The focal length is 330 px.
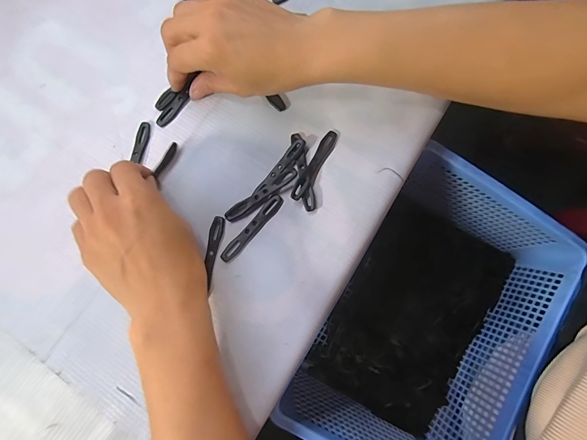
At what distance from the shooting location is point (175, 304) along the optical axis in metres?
0.21

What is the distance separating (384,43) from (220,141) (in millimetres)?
150

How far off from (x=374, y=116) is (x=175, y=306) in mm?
221

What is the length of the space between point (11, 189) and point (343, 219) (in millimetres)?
285

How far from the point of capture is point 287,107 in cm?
29.4

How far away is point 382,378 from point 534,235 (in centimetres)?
24.1

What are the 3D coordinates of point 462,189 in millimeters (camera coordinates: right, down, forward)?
(185, -33, 365)

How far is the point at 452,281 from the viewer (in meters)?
0.41

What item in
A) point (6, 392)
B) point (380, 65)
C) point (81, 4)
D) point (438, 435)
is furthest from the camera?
point (438, 435)

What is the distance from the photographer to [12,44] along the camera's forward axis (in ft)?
1.01

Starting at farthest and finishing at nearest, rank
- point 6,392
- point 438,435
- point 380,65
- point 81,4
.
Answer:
1. point 438,435
2. point 81,4
3. point 6,392
4. point 380,65

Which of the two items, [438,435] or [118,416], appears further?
[438,435]

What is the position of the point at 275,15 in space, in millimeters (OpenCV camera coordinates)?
(-13, -145, 236)

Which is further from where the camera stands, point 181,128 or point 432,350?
point 432,350

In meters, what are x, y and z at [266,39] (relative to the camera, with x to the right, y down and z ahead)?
(-0.019, -0.124, 0.228)

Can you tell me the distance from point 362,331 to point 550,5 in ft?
1.13

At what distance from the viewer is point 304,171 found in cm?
27.9

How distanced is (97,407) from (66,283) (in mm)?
101

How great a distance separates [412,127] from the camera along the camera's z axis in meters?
0.29

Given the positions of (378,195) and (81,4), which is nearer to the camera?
(378,195)

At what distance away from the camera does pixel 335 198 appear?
0.914 ft

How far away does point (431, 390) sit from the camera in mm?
396

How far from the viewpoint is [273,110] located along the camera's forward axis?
29.5cm
